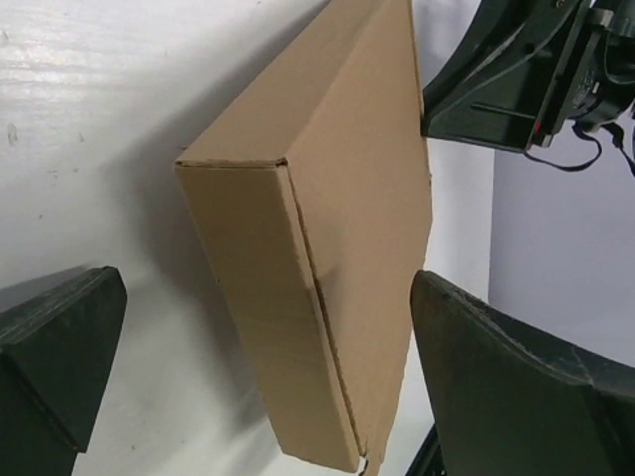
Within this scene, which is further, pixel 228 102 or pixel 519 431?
pixel 228 102

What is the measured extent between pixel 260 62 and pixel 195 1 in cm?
4.3

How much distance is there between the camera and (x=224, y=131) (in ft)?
0.47

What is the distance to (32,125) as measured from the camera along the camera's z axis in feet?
0.42

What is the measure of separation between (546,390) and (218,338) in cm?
15.2

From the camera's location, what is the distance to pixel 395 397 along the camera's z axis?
24.9cm

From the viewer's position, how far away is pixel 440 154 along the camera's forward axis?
46.9cm

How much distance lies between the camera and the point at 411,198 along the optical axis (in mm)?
288

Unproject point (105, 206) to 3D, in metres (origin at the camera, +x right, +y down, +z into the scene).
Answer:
(-0.064, -0.010, 0.151)

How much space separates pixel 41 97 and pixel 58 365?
0.07 meters

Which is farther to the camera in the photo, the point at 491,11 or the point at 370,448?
the point at 491,11

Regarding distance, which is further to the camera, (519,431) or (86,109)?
(86,109)

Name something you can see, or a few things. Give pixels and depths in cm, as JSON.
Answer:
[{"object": "box", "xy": [302, 241], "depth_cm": 14.0}]

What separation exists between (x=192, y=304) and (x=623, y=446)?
0.15 metres

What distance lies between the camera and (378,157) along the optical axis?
218 millimetres

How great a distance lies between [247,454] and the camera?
0.23 metres

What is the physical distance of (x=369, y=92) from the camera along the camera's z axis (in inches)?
8.03

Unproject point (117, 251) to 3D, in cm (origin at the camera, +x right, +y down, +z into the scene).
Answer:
(-6.2, 0.4, 15.7)
